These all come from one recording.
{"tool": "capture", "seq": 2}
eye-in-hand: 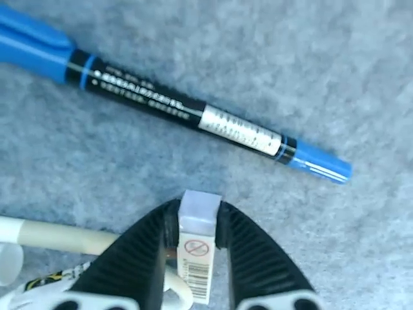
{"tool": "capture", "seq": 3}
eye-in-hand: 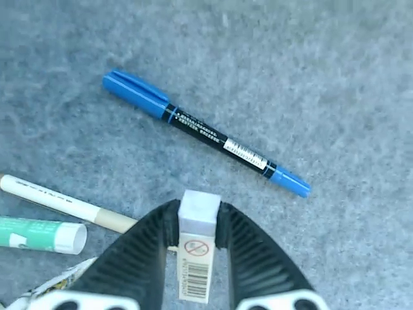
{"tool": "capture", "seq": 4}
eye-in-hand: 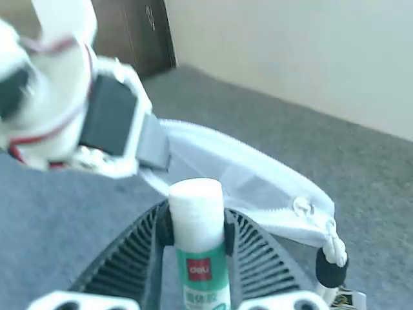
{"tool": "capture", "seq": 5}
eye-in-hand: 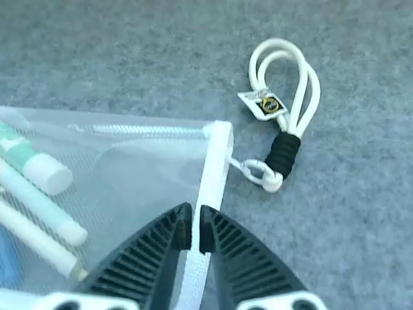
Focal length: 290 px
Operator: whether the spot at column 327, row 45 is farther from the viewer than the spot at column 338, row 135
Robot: Yes.
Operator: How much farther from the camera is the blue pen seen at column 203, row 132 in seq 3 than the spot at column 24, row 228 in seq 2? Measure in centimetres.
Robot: 5.1
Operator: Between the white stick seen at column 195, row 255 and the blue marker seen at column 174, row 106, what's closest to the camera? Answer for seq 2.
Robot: blue marker
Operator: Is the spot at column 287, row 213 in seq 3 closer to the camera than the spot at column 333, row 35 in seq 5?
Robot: Yes.
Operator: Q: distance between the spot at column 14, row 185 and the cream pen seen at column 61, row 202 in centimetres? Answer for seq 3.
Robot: 3.2
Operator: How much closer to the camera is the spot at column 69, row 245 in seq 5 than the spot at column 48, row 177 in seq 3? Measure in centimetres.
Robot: 2.8
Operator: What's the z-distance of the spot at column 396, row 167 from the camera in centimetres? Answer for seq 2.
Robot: 11.8
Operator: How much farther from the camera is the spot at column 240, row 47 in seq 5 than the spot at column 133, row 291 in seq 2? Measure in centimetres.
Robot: 17.3
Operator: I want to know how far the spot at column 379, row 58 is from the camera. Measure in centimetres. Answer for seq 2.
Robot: 9.3
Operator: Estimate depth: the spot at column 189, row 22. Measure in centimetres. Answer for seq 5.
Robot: 27.5
